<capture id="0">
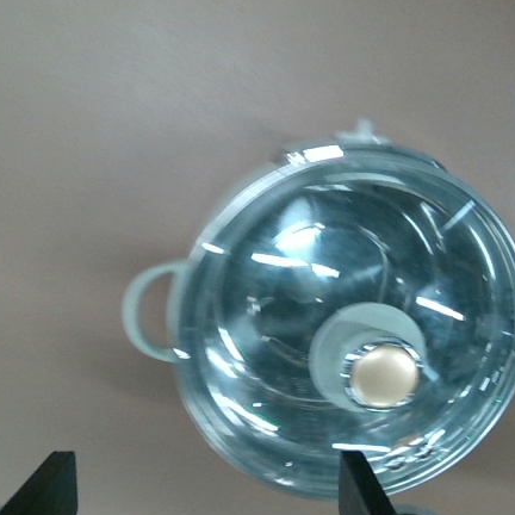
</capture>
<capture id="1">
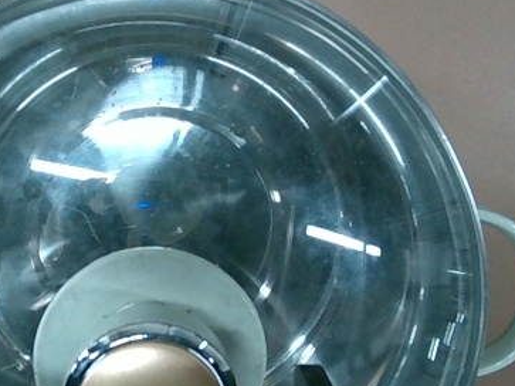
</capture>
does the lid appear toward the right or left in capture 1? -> Left.
